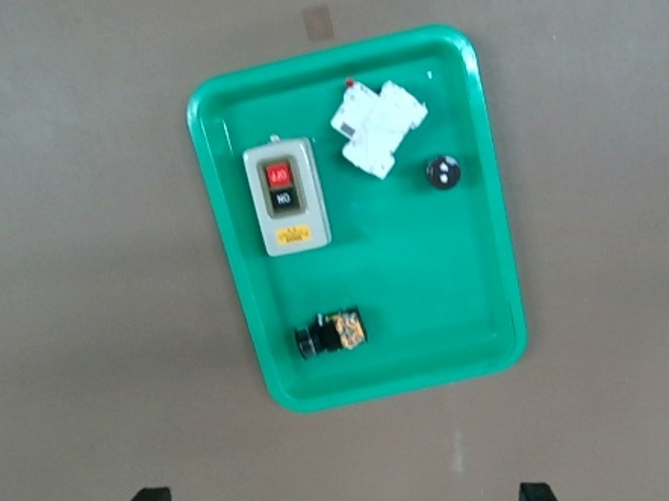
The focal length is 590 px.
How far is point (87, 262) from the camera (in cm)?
58.1
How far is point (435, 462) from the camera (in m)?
0.640
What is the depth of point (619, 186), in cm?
56.5
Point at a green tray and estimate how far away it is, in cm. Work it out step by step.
Location: (486, 253)
Opposite edges: (323, 50), (400, 393)
Span in pixels = sqrt((400 - 323)**2 + (393 - 50)**2) = 352 px
True span ~ 33.2 cm
Depth = focal length * true span / span in pixels = 590 * 33.2 / 352 = 55.6 cm
